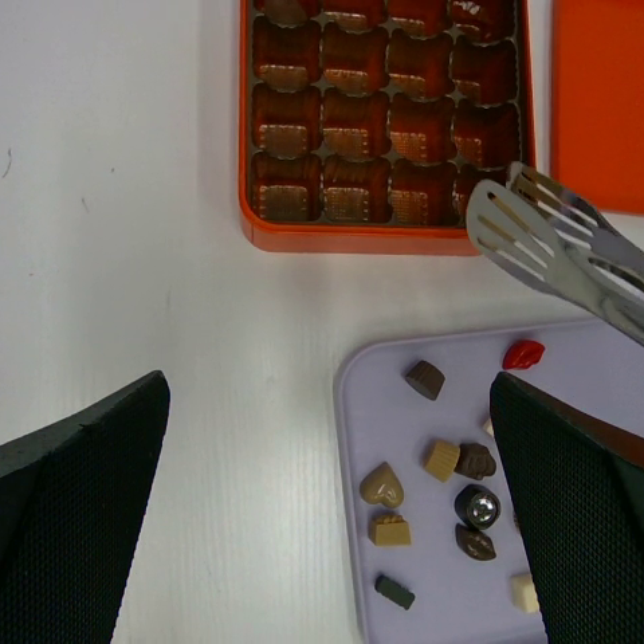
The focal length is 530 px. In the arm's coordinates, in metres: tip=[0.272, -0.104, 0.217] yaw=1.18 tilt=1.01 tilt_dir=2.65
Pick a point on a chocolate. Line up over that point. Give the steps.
Chocolate: pixel (475, 544)
Spot straight below the gripper: (282, 391)
Error right in the image ≈ 0.128 m
Error up in the image ≈ -0.102 m
Image right, in the arm's axes = (cos(yaw), sin(yaw)) = (cos(1.18), sin(1.18)) = (0.381, 0.925)
Image up, in the arm's axes = (-sin(yaw), cos(yaw)) = (-0.925, 0.381)
Move = error right * image right + error up * image up = 0.128 * (0.381, 0.925) + (-0.102) * (-0.925, 0.381) = (0.143, 0.080) m
Goal = tip + move = (0.272, -0.104) + (0.143, 0.080) = (0.415, -0.024) m
Length of the move = sqrt(0.143^2 + 0.080^2) = 0.164 m
Lined up to begin with (within 0.02 m)? 0.164 >= 0.02, so no
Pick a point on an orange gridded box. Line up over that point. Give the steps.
Orange gridded box: pixel (383, 106)
Spot straight below the gripper: (282, 391)
Error right in the image ≈ 0.063 m
Error up in the image ≈ 0.193 m
Image right, in the arm's axes = (cos(yaw), sin(yaw)) = (cos(1.18), sin(1.18)) = (0.381, 0.925)
Image up, in the arm's axes = (-sin(yaw), cos(yaw)) = (-0.925, 0.381)
Move = error right * image right + error up * image up = 0.063 * (0.381, 0.925) + 0.193 * (-0.925, 0.381) = (-0.155, 0.132) m
Goal = tip + move = (0.272, -0.104) + (-0.155, 0.132) = (0.117, 0.028) m
Length of the move = sqrt((-0.155)^2 + 0.132^2) = 0.204 m
Lined up to begin with (within 0.02 m)? 0.204 >= 0.02, so no
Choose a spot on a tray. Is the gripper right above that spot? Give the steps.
Tray: pixel (595, 368)
Spot straight below the gripper: (282, 391)
Error right in the image ≈ 0.228 m
Error up in the image ≈ 0.016 m
Image right, in the arm's axes = (cos(yaw), sin(yaw)) = (cos(1.18), sin(1.18)) = (0.381, 0.925)
Image up, in the arm's axes = (-sin(yaw), cos(yaw)) = (-0.925, 0.381)
Move = error right * image right + error up * image up = 0.228 * (0.381, 0.925) + 0.016 * (-0.925, 0.381) = (0.072, 0.217) m
Goal = tip + move = (0.272, -0.104) + (0.072, 0.217) = (0.344, 0.113) m
Length of the move = sqrt(0.072^2 + 0.217^2) = 0.229 m
Lined up (within 0.02 m)? 0.229 >= 0.02, so no
